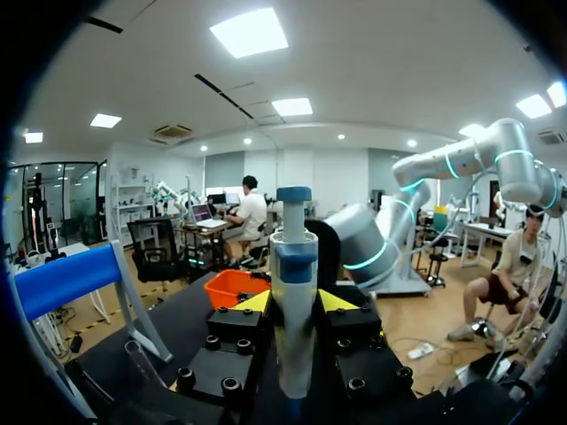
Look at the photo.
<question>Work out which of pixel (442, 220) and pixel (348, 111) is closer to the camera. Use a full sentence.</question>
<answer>Of pixel (442, 220) and pixel (348, 111), the lower depth value goes to pixel (442, 220).</answer>
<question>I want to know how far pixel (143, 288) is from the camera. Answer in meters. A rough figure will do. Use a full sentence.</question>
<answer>Along the camera's viewing axis, pixel (143, 288) is 1.7 metres out.</answer>
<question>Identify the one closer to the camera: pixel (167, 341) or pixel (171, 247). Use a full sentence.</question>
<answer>The nearer to the camera, of pixel (167, 341) and pixel (171, 247), is pixel (167, 341).</answer>
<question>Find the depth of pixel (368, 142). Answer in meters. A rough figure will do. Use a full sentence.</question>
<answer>The camera sees pixel (368, 142) at a depth of 4.3 metres.</answer>
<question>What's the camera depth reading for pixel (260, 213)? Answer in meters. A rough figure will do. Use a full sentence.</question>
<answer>By my estimate, pixel (260, 213) is 2.6 metres from the camera.</answer>
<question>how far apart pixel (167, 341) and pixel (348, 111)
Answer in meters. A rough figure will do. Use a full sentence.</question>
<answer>Measured in 3D, the distance from pixel (167, 341) to pixel (348, 111) is 3.6 metres.</answer>
